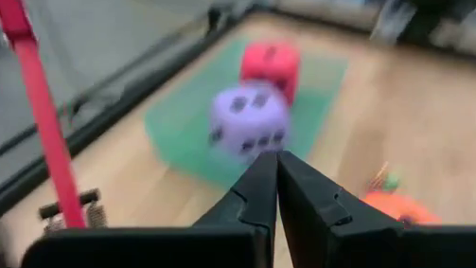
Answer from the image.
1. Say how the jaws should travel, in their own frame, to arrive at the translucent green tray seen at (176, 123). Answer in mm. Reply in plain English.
Move the gripper 112 millimeters to the left, 115 millimeters down and 305 millimeters forward.
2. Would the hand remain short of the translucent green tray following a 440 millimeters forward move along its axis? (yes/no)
no
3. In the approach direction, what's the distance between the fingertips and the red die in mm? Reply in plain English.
The red die is 323 millimeters ahead.
